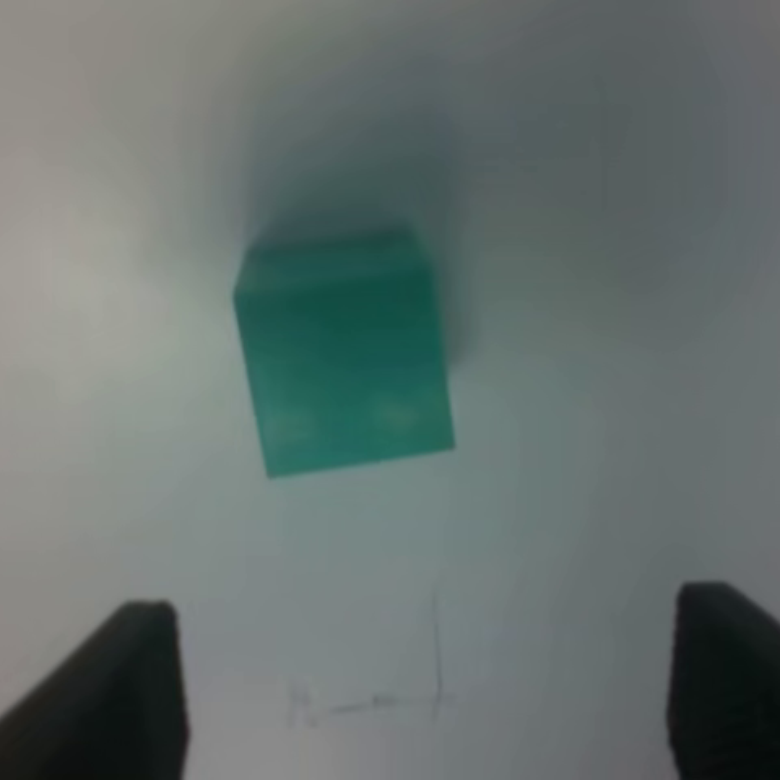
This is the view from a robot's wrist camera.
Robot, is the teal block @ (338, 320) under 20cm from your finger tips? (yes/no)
Yes
